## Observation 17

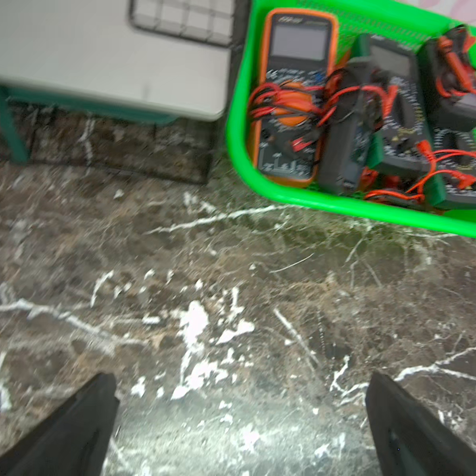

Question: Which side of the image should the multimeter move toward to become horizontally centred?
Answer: Left.

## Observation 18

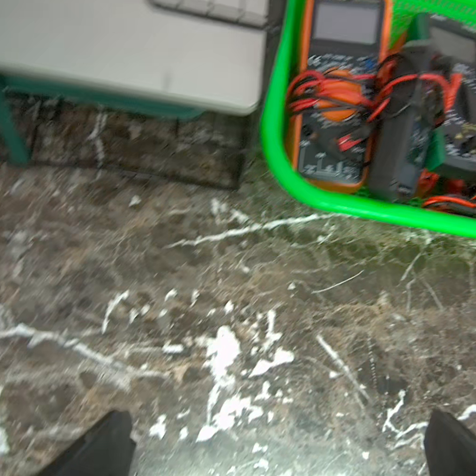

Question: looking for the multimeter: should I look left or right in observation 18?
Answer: Right.

